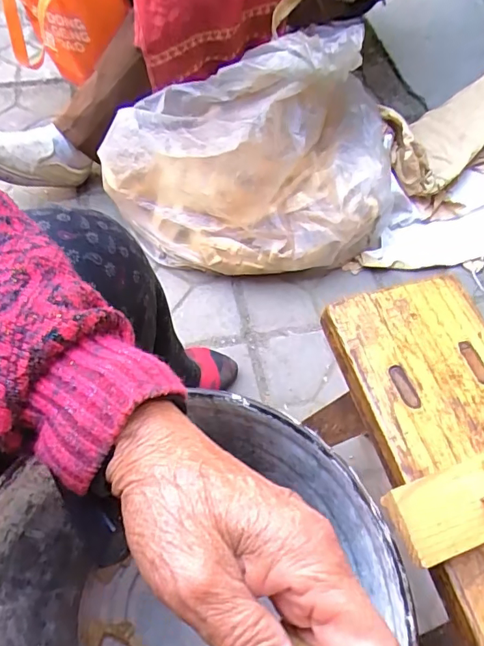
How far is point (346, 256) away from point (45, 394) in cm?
74.6

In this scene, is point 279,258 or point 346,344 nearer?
point 346,344

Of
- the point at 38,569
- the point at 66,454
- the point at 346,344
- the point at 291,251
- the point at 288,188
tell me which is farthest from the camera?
the point at 288,188

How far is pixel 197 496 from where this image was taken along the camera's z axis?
175 mm

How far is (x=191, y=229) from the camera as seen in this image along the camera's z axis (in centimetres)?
83.9

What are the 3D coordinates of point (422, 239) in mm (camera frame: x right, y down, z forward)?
(352, -163, 944)

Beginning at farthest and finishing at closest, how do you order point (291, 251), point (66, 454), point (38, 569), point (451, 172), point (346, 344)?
point (451, 172) → point (291, 251) → point (38, 569) → point (346, 344) → point (66, 454)

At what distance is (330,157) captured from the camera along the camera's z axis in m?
0.90

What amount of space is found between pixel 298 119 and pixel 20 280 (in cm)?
75.7

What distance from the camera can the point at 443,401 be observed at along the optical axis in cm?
34.9

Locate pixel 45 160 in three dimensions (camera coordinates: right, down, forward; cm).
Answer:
(-34.8, -28.7, 85.6)

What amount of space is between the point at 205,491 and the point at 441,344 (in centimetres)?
26.6

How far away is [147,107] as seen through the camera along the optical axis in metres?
0.84

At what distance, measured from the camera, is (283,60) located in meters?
0.84

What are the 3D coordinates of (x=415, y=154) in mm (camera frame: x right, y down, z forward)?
(331, -321, 925)

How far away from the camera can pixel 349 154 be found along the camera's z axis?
0.88m

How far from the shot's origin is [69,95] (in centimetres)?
112.2

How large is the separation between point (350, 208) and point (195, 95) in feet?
1.14

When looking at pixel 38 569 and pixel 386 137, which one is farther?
pixel 386 137

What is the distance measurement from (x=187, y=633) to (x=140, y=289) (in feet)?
1.53

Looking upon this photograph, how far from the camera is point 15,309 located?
0.22 meters

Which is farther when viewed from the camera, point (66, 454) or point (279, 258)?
point (279, 258)

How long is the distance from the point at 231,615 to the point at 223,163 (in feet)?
2.39
